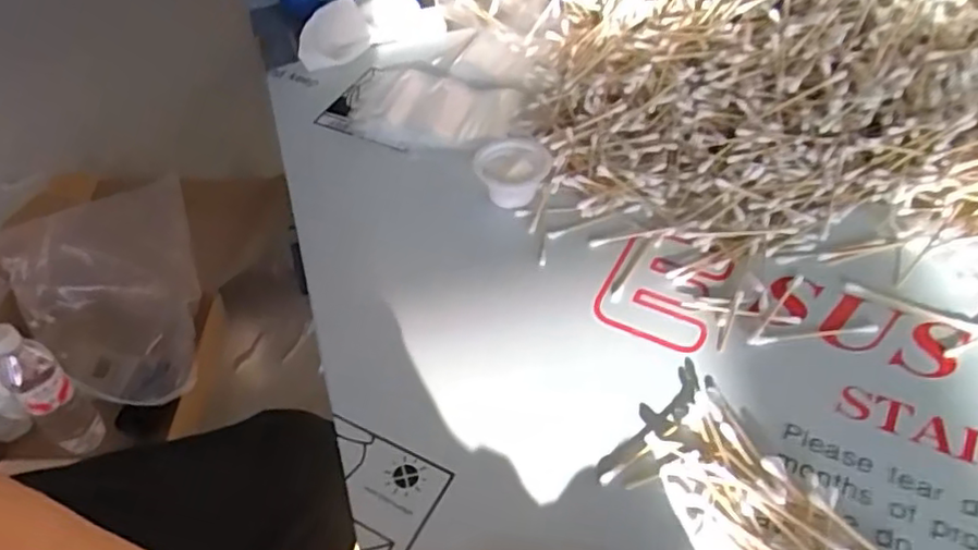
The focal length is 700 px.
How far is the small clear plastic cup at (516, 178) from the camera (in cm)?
51.5
